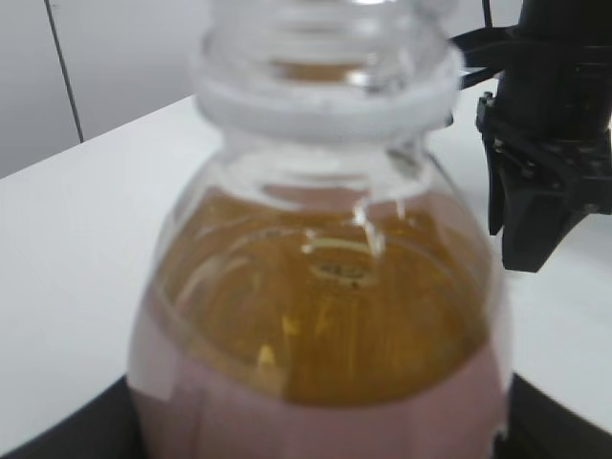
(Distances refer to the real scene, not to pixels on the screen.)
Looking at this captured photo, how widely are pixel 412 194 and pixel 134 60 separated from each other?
335 millimetres

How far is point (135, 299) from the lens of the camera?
0.945ft

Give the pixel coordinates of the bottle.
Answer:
(320, 316)

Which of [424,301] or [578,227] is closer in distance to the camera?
[424,301]

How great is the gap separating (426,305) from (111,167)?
0.283 m

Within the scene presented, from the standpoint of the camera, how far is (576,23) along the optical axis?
23.4cm

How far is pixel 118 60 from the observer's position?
1.636 ft

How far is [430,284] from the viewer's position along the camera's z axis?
309mm

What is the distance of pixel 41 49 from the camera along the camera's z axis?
433mm

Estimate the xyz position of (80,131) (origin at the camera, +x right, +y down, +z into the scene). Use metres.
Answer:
(-0.235, -0.085, 0.495)

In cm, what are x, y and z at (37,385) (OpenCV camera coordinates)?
(-13.5, 8.7, 23.9)

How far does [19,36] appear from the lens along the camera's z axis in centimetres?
41.4

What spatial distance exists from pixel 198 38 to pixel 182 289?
37.8cm

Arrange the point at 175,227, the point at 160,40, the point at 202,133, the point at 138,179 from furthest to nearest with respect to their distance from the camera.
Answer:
the point at 160,40, the point at 202,133, the point at 138,179, the point at 175,227

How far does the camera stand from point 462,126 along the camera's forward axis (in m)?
0.507

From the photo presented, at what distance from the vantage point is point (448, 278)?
31.5 cm

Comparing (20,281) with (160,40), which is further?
(160,40)

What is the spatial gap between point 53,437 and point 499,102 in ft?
0.898
